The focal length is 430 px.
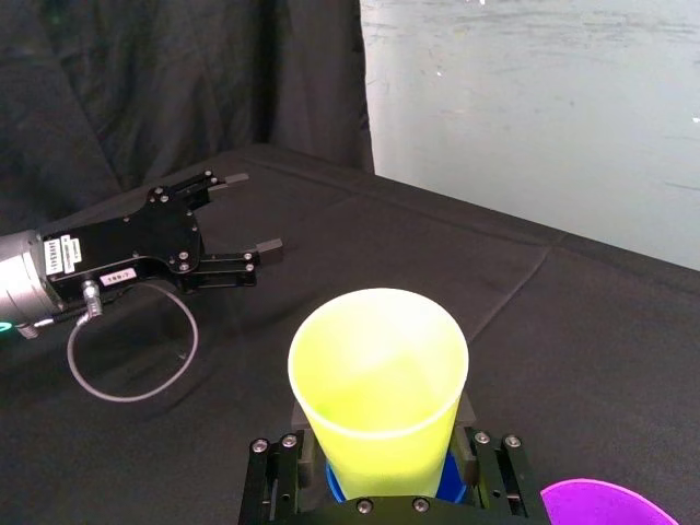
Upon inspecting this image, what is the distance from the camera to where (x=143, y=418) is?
0.326 metres

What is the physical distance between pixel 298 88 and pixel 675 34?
576 mm

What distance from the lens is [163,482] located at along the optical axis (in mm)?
282

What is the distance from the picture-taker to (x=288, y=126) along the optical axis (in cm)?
84.2

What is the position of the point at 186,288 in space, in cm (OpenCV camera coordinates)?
(-11.6, 1.3, 29.8)

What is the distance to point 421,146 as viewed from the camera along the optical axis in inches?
35.15

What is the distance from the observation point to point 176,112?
0.693m

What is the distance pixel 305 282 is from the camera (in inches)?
17.27

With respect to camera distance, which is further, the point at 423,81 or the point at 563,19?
the point at 423,81

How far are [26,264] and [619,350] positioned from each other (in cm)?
41.2

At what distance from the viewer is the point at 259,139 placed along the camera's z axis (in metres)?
0.816

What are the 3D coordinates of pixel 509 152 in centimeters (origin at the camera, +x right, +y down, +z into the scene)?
(27.2, -20.6, 75.4)

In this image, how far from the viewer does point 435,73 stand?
783 millimetres

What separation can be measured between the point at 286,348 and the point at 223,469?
0.362 ft

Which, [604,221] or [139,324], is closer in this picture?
[139,324]

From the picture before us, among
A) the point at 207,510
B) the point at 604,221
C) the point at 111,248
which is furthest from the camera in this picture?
the point at 604,221

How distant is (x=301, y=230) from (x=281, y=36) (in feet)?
1.405

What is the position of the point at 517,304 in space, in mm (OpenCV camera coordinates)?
(143, 31, 377)

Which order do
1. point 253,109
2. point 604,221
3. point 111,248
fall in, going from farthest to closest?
1. point 253,109
2. point 604,221
3. point 111,248

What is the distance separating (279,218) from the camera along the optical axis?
0.556 metres

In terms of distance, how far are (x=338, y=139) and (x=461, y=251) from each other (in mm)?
467

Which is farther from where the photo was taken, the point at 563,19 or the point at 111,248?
the point at 563,19

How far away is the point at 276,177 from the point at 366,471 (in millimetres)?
575
